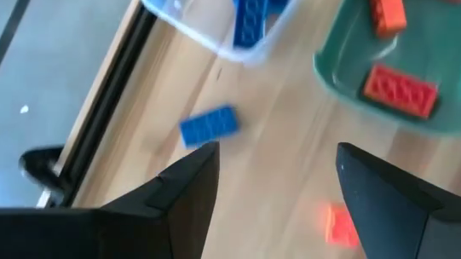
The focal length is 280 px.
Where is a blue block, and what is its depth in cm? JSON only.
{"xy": [211, 125], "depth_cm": 31.4}
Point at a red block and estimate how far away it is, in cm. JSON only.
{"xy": [342, 236], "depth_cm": 28.5}
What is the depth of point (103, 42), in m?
1.323
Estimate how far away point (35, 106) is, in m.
1.366
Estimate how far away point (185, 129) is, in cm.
31.8
